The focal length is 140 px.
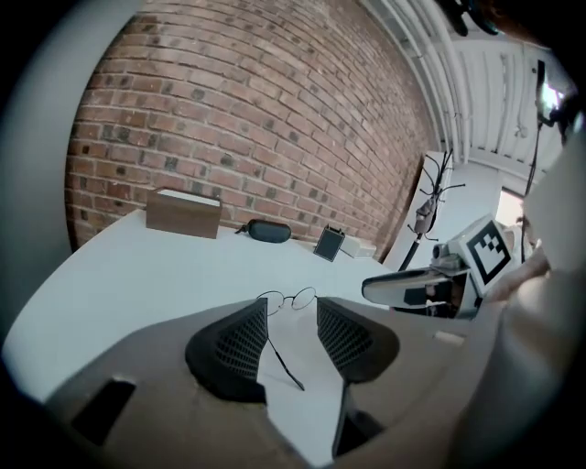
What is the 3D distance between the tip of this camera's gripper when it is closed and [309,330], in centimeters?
16.5

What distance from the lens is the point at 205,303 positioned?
18.6cm

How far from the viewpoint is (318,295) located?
322 mm

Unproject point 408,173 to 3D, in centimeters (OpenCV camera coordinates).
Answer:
(108.8, -54.6, 101.6)

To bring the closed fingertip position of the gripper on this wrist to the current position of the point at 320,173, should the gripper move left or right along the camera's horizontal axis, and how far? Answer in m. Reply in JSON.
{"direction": "right", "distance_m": 0.120}

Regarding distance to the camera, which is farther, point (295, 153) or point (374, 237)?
point (374, 237)

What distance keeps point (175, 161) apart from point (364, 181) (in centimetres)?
91.3

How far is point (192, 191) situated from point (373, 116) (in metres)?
0.975

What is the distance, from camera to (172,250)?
0.251m

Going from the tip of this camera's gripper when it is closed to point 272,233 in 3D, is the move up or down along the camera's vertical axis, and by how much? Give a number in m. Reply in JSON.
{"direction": "up", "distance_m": 0.048}

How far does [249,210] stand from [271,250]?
18.4 cm

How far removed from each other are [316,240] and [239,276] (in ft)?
1.745

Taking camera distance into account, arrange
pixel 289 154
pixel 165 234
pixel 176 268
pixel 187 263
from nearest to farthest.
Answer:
pixel 176 268 → pixel 187 263 → pixel 165 234 → pixel 289 154

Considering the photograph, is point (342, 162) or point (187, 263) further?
point (342, 162)

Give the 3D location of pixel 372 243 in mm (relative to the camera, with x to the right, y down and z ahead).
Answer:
(692, 100, 1106)

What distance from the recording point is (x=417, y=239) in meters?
0.848

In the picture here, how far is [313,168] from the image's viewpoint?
0.567 meters

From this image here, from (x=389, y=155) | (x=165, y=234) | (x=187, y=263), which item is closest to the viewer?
(x=187, y=263)

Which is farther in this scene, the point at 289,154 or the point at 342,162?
the point at 342,162

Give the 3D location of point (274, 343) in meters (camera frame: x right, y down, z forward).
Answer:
(-0.027, 0.168, 0.172)

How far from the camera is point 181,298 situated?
0.172 meters

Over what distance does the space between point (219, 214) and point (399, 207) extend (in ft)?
4.886

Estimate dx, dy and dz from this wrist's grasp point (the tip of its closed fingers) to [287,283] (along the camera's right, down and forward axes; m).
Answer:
(-0.019, 0.073, 0.215)

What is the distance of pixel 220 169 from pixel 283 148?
0.240 metres

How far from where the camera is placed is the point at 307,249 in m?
0.590

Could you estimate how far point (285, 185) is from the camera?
21.26 inches

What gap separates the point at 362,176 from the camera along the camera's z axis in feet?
2.385
